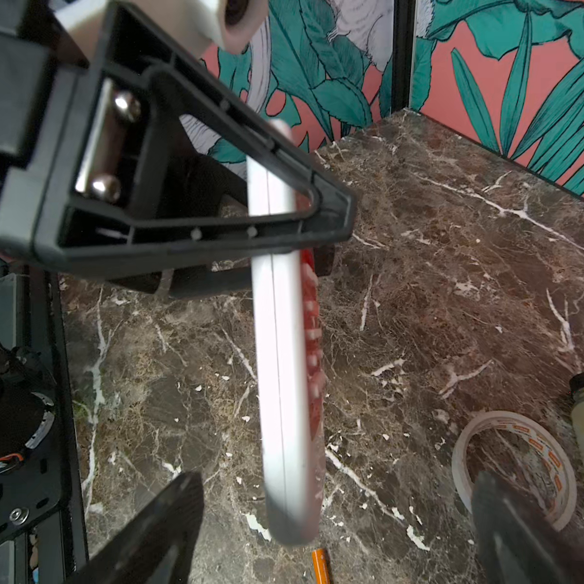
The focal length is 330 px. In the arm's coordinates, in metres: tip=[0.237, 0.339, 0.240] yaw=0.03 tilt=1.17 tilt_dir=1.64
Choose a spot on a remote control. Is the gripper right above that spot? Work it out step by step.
Remote control: at (280, 354)
Going straight down, the gripper lands at: (356, 559)
Gap right in the image ≈ -0.015 m
Gap up in the image ≈ 0.034 m
Image right, in the arm's axes = (cos(yaw), sin(yaw)) = (cos(0.03), sin(0.03)) = (1.000, 0.030)
Image up, in the arm's axes = (-sin(yaw), cos(yaw)) = (-0.030, 1.000)
Move = gap right × image right + gap up × image up = -0.015 × (1.000, 0.030) + 0.034 × (-0.030, 1.000) = (-0.016, 0.034) m
New position = tip + move = (0.237, 0.339) + (-0.016, 0.034) = (0.221, 0.373) m
Distance to move = √((-0.016)² + 0.034²) = 0.038 m
Lined up (within 0.02 m)? 0.038 ≥ 0.02, so no
